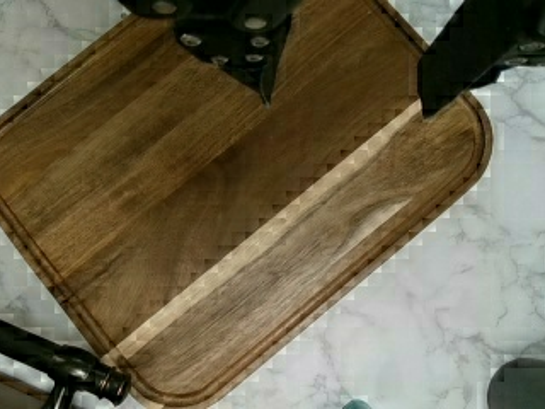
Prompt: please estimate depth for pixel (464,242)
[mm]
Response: 476

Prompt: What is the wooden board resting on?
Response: a white countertop

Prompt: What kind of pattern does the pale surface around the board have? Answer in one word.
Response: marble

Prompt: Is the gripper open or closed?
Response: open

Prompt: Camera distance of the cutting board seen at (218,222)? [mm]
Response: 453

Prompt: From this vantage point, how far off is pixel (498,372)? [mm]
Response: 465

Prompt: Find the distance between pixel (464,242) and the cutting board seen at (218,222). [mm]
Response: 218

